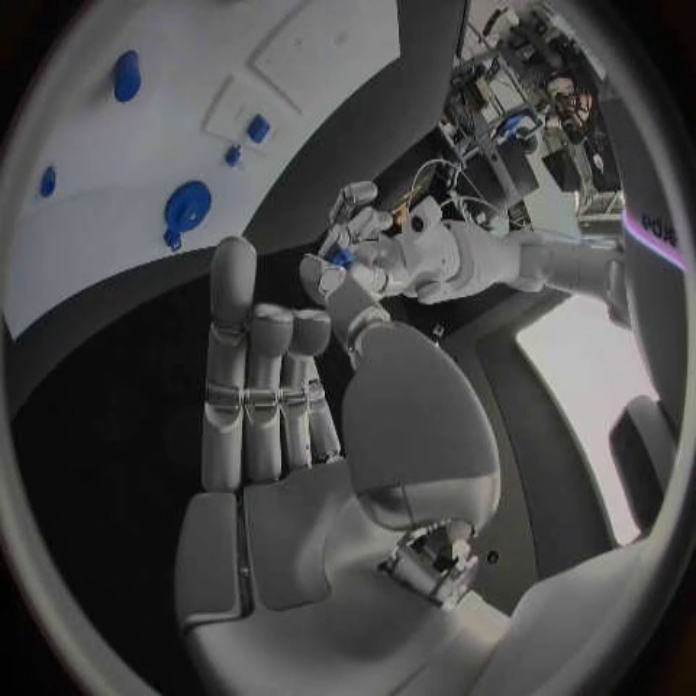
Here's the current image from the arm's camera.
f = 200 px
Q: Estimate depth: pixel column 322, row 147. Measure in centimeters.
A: Around 27.9 cm.
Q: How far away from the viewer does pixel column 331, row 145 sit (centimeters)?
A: Around 29.1 cm.
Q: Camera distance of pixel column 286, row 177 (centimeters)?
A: Around 28.9 cm.
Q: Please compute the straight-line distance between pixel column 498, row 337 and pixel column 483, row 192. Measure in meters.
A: Around 1.871 m.
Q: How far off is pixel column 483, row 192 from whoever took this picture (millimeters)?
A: Around 925 mm.
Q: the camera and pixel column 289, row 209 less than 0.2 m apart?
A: No.
